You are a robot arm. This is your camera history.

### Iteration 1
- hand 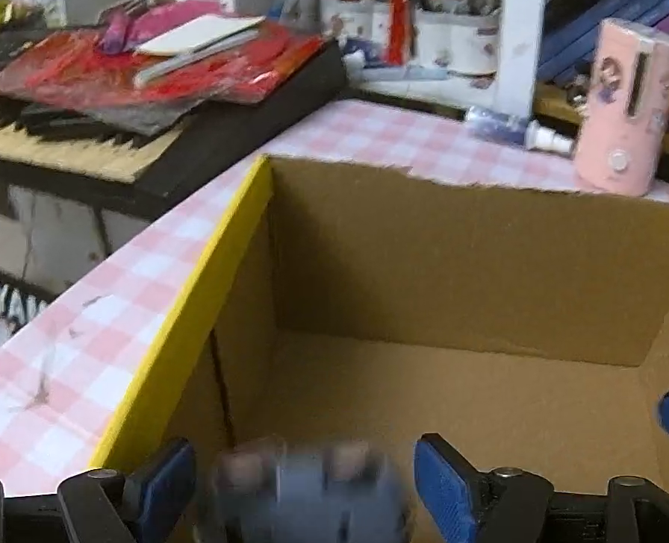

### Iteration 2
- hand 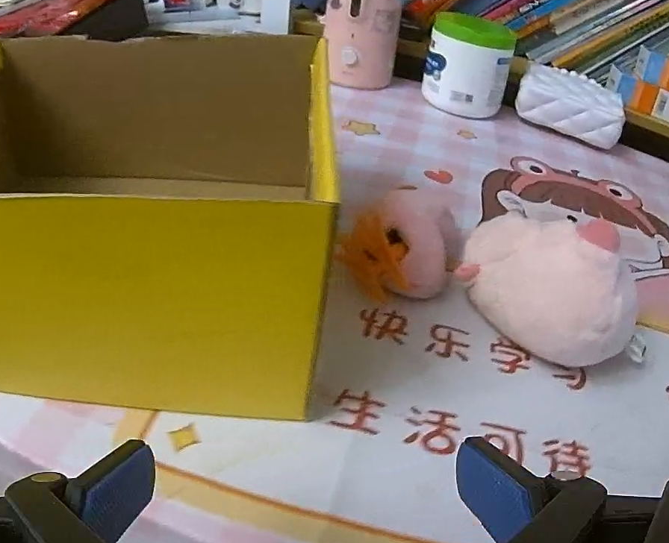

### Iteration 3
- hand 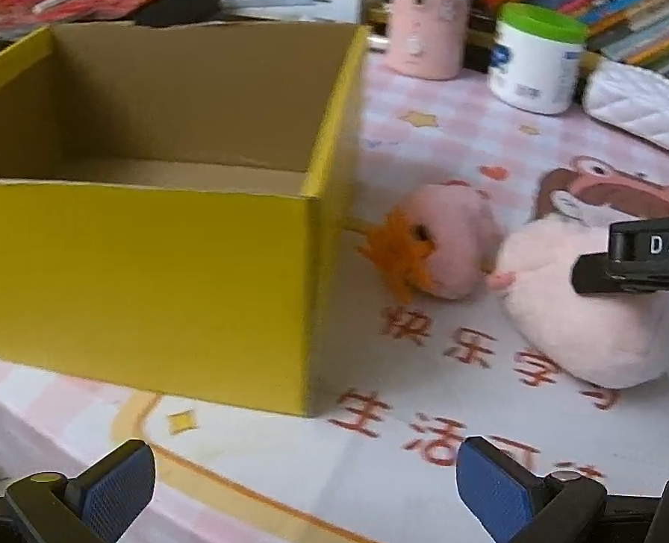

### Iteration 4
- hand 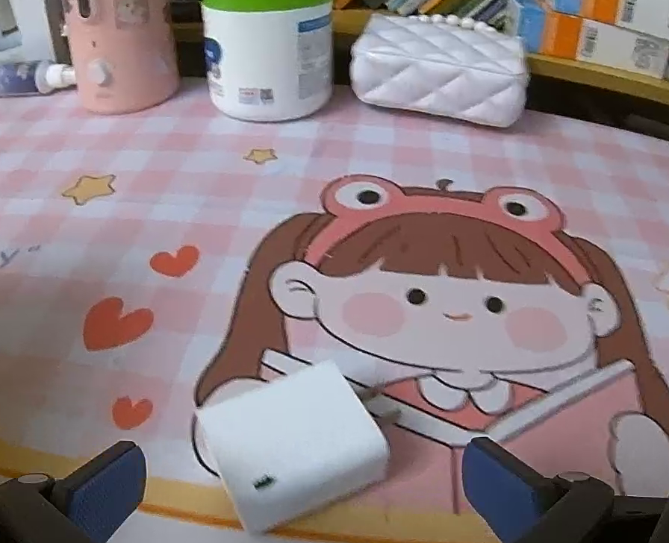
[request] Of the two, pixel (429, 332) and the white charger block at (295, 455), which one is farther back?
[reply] That's pixel (429, 332).
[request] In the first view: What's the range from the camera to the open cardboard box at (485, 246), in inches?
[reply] Roughly 11.2 inches from the viewpoint.
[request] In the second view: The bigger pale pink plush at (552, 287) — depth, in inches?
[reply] 10.7 inches from the camera.
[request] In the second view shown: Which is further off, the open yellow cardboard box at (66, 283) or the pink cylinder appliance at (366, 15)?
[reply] The farther one is the pink cylinder appliance.
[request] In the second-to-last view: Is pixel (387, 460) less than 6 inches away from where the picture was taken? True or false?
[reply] False
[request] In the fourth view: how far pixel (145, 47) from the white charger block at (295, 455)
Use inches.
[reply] Close to 13.7 inches.
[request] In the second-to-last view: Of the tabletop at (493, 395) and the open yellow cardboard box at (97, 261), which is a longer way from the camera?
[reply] It's the tabletop.
